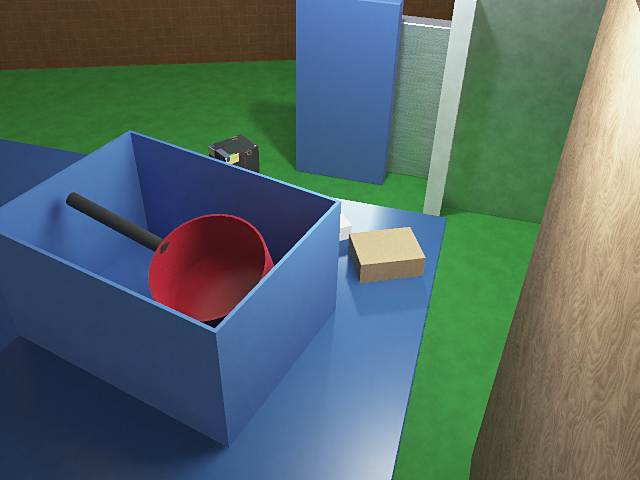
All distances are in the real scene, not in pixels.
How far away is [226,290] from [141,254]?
268 mm

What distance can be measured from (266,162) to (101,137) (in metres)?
0.819

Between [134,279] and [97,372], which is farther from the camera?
[134,279]

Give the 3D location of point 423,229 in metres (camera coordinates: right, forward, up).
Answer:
(0.200, 1.229, 0.020)

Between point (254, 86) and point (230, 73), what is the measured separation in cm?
22.2

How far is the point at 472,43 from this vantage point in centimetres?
219.1

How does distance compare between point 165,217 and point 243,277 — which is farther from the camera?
point 165,217

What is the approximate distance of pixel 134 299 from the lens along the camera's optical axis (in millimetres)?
755

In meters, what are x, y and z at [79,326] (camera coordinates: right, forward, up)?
(-0.329, 0.868, -0.118)

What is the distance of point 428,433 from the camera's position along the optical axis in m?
1.765

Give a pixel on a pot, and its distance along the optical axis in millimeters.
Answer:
(195, 260), 984 millimeters

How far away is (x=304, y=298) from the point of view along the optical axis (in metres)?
0.909

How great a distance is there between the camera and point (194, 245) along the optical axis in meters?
0.960

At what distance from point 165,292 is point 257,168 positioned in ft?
1.317

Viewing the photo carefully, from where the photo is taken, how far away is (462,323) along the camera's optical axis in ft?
6.894

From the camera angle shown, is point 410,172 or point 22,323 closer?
point 22,323

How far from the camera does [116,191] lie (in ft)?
3.521

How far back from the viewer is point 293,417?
2.895 ft
